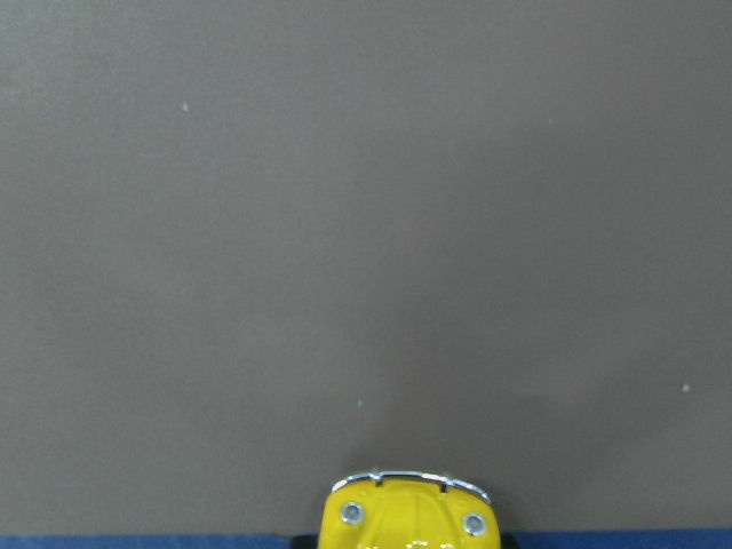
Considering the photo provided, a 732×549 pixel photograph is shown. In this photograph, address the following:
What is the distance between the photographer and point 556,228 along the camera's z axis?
0.162 metres

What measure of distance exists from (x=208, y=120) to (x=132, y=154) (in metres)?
0.025

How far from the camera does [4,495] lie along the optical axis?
0.535ft

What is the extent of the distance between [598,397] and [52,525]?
0.572 feet

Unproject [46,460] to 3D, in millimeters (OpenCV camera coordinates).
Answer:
(-98, 57, 163)

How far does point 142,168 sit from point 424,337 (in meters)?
0.100

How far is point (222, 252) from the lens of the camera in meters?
0.161

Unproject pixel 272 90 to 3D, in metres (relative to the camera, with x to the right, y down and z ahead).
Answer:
(-0.028, -0.056, 0.159)

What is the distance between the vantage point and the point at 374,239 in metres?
0.162

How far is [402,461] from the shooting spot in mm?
165

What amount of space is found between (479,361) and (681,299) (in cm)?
6.5

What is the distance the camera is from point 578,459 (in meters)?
0.166

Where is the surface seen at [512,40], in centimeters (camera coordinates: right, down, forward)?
(4.4, -7.1, 16.0)

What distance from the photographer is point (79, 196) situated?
0.524ft

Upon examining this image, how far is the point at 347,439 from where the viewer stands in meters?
0.164

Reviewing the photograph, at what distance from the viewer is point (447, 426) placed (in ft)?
0.540

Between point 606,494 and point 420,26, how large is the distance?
0.509 feet

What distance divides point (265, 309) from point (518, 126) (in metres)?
0.095
